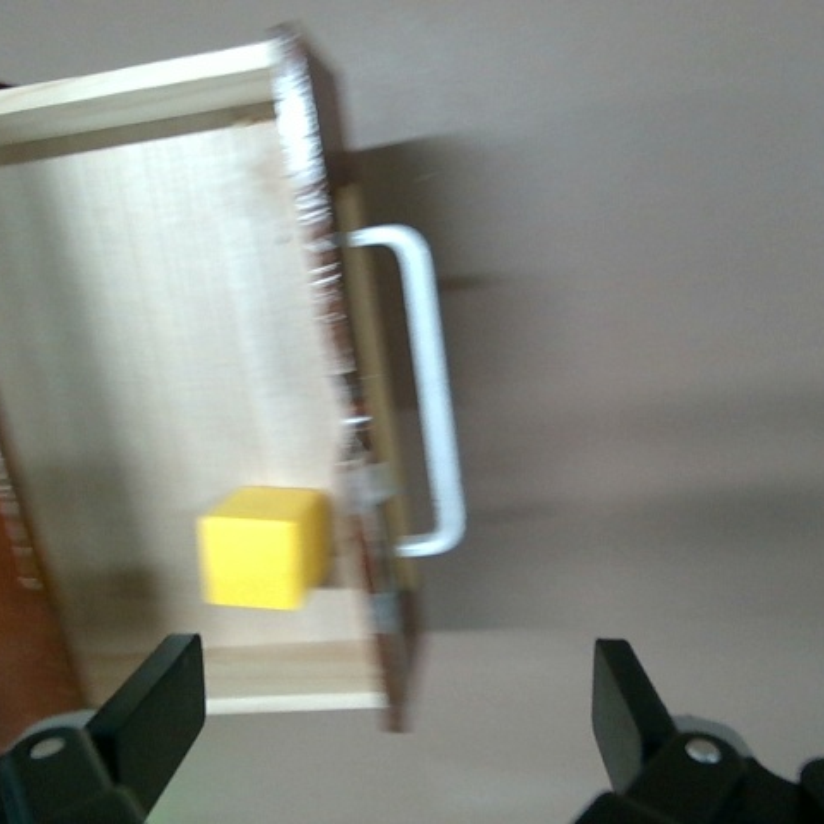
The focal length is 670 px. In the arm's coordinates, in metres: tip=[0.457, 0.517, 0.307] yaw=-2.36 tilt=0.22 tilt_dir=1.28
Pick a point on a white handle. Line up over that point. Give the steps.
White handle: at (404, 241)
Where the gripper would land: (513, 404)
Error right in the image ≈ -0.041 m
Error up in the image ≈ 0.107 m
Image right, in the arm's axes = (cos(yaw), sin(yaw)) = (cos(-2.36), sin(-2.36)) = (-0.710, -0.704)
Image up, in the arm's axes = (-sin(yaw), cos(yaw)) = (0.704, -0.710)
Move = error right × image right + error up × image up = -0.041 × (-0.710, -0.704) + 0.107 × (0.704, -0.710) = (0.104, -0.047) m
Goal = tip + move = (0.457, 0.517) + (0.104, -0.047) = (0.561, 0.470) m
Length of the move = √(0.104² + (-0.047)²) = 0.114 m
Lined up before moving (within 0.02 m)? 0.114 ≥ 0.02, so no
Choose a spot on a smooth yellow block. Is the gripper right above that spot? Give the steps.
Smooth yellow block: at (263, 541)
Where the gripper would land: (513, 404)
Error right in the image ≈ -0.112 m
Error up in the image ≈ -0.041 m
Image right, in the arm's axes = (cos(yaw), sin(yaw)) = (cos(-2.36), sin(-2.36)) = (-0.710, -0.704)
Image up, in the arm's axes = (-sin(yaw), cos(yaw)) = (0.704, -0.710)
Move = error right × image right + error up × image up = -0.112 × (-0.710, -0.704) + (-0.041) × (0.704, -0.710) = (0.051, 0.108) m
Goal = tip + move = (0.457, 0.517) + (0.051, 0.108) = (0.508, 0.625) m
Length of the move = √(0.051² + 0.108²) = 0.119 m
Lined up (within 0.02 m)? 0.119 ≥ 0.02, so no
